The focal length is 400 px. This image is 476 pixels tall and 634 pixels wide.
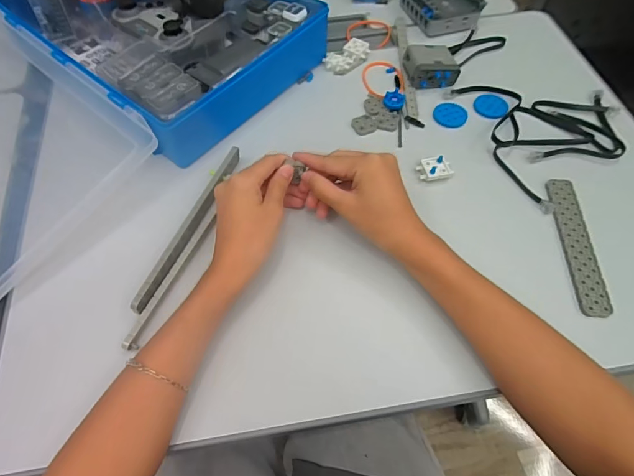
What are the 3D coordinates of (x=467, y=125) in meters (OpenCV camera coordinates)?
(0.173, -0.130, 0.483)

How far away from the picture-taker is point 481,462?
84.3 centimetres

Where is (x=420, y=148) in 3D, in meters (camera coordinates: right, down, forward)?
(0.116, -0.101, 0.467)

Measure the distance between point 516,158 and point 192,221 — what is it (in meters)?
0.36

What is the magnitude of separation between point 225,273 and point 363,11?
0.50m

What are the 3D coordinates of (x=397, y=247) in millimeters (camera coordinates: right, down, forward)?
(68, 9, 346)

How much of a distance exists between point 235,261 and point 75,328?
17.8cm

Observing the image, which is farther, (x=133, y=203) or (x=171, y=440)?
(x=133, y=203)

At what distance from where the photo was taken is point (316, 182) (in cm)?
37.2

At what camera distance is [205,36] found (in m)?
0.49

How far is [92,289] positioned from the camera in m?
0.38

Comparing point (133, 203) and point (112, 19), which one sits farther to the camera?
point (112, 19)

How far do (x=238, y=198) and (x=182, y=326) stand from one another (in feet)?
0.38

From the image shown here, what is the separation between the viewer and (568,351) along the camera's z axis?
0.31 metres

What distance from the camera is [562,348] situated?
307 mm

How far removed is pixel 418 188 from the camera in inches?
17.36

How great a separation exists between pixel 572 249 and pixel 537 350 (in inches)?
5.55

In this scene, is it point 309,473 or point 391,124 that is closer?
point 309,473

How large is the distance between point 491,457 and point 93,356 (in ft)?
2.75

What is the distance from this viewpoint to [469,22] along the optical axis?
571 millimetres

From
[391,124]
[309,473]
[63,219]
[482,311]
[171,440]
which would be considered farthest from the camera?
[391,124]

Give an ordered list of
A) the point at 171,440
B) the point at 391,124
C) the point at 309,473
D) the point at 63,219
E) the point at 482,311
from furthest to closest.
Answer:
the point at 391,124
the point at 309,473
the point at 63,219
the point at 482,311
the point at 171,440

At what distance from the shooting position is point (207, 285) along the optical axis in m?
0.32
